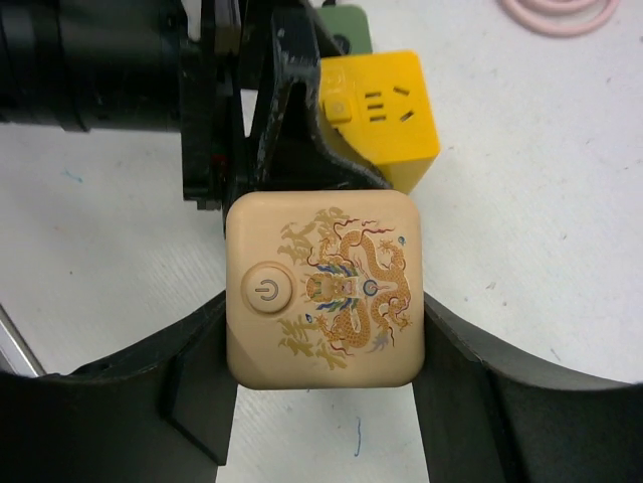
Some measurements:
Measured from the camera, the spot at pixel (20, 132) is 11 inches away.
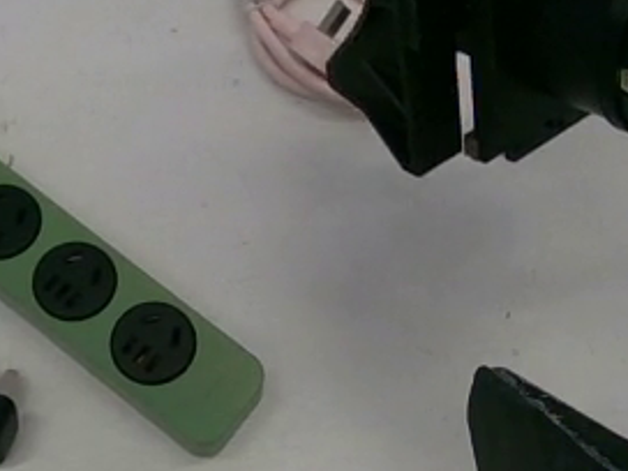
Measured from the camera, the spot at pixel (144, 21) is 19 inches away.
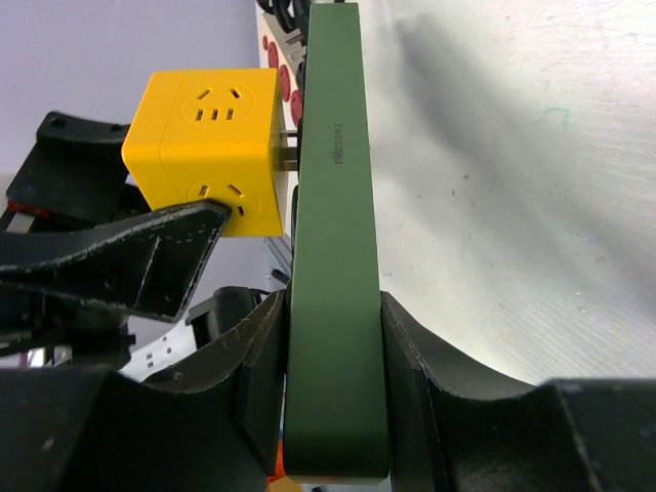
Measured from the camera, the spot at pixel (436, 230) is 11 inches away.
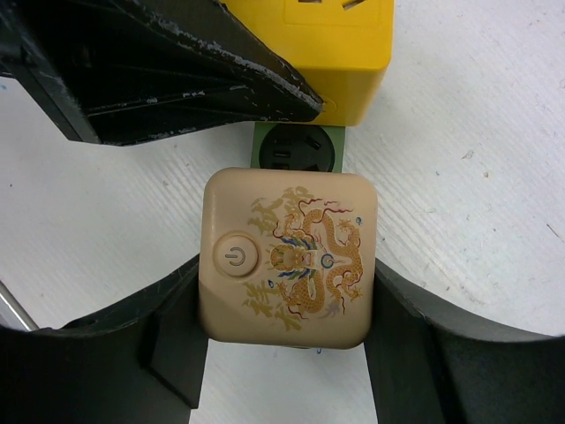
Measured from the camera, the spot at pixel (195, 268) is 5 inches away.
